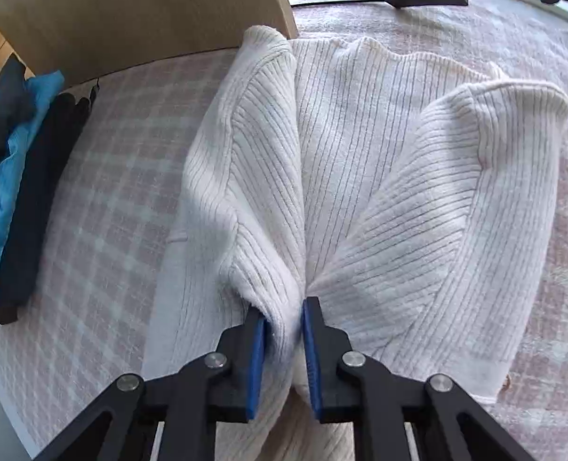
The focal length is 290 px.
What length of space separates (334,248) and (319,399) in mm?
90

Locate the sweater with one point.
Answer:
[377, 150]

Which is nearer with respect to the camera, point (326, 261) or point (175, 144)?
point (326, 261)

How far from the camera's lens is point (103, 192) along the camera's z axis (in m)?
0.23

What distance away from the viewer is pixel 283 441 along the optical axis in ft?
0.39

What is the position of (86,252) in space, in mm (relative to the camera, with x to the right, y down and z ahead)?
(-178, 21, 217)

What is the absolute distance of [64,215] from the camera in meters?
0.25

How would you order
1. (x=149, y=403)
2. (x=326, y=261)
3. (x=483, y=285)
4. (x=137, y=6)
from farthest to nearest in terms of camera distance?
(x=137, y=6) > (x=326, y=261) > (x=483, y=285) > (x=149, y=403)

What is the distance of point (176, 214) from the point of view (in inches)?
7.22

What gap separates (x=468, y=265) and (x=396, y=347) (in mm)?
49

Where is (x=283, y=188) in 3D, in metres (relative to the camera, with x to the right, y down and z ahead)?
(0.000, -0.021, 0.140)

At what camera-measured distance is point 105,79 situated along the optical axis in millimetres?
303

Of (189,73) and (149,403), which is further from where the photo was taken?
(189,73)

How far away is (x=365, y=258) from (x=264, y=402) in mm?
77

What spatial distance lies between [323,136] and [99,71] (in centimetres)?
35.8

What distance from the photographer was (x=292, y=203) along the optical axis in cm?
13.7

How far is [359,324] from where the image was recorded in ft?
0.39

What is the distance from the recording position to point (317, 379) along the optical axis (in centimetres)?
7.3
